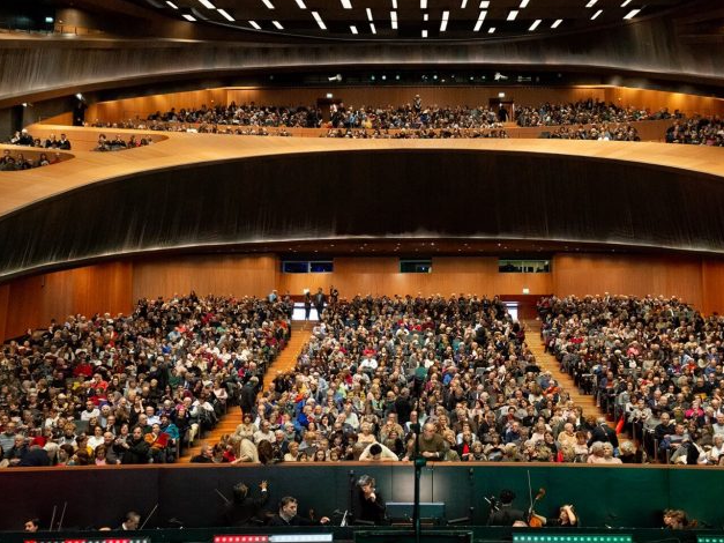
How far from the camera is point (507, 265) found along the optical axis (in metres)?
26.2

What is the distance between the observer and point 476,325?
1730cm

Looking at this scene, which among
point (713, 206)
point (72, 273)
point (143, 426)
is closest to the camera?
point (143, 426)

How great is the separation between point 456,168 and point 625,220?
495 cm

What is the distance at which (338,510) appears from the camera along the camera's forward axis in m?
7.61

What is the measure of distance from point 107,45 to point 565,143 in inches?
553

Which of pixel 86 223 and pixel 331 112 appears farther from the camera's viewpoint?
pixel 331 112

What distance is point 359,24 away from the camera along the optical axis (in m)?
25.6

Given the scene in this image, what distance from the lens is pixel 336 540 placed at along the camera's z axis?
703 centimetres

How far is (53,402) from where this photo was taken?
475 inches

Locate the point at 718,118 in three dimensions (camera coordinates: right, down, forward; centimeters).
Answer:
(1109, -476, 2287)

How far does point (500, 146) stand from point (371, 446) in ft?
46.2

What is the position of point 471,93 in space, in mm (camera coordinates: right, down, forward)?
(4098, -6652, 27962)

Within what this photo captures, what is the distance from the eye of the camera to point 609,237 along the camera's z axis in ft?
70.2

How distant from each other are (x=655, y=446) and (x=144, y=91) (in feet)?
74.6

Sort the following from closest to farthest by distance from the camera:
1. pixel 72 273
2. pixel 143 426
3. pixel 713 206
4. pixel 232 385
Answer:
1. pixel 143 426
2. pixel 232 385
3. pixel 713 206
4. pixel 72 273

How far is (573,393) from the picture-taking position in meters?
14.8

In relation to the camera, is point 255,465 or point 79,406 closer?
point 255,465

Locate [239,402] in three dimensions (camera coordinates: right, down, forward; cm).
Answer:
(-215, 232, 1350)

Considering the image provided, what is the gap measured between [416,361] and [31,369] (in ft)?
23.6

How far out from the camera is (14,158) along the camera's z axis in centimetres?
1994

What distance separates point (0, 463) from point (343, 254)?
1809cm

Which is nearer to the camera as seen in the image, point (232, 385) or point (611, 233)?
point (232, 385)
